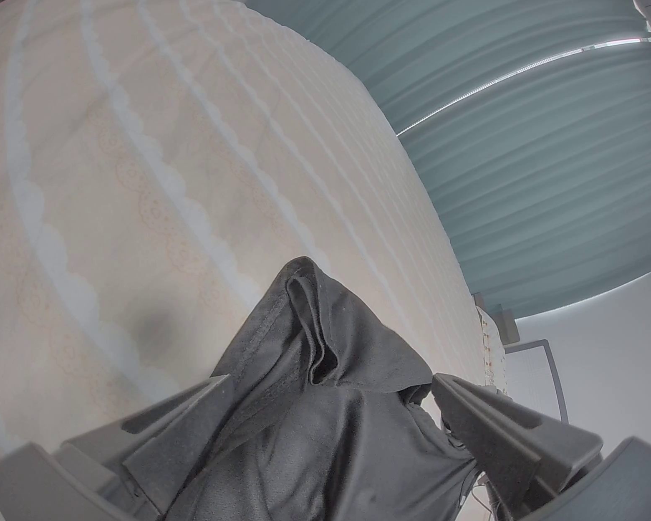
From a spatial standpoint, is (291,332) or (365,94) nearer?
(291,332)

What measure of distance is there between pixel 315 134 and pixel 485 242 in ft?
4.88

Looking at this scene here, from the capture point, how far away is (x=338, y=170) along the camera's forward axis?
0.29 meters

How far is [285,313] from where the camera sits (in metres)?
0.15

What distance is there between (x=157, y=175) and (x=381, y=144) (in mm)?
615

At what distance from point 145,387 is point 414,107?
151.8 centimetres

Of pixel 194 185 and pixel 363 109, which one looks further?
pixel 363 109

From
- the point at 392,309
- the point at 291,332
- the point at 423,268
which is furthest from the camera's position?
the point at 423,268

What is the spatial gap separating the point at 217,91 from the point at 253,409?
0.26 meters

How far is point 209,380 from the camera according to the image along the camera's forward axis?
0.259 ft

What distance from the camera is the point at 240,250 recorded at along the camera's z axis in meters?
0.14

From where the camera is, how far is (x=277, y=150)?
0.20m

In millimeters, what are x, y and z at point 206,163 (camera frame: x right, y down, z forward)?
(-85, -70, 137)

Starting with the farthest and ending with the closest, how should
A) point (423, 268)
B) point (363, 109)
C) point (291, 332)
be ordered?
point (363, 109), point (423, 268), point (291, 332)

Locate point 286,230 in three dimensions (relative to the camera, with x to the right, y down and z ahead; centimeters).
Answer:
(-3.2, -2.5, 17.5)

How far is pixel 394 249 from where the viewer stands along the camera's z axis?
345 mm

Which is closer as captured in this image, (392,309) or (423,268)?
(392,309)

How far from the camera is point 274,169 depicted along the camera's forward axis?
0.622 feet

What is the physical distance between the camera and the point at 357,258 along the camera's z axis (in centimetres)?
24.4

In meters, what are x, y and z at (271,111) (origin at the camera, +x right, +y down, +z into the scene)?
(-0.063, -0.172, 0.219)

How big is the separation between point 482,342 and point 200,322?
54.52 inches

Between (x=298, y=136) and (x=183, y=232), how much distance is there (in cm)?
19.3

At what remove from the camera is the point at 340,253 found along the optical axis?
0.22 meters
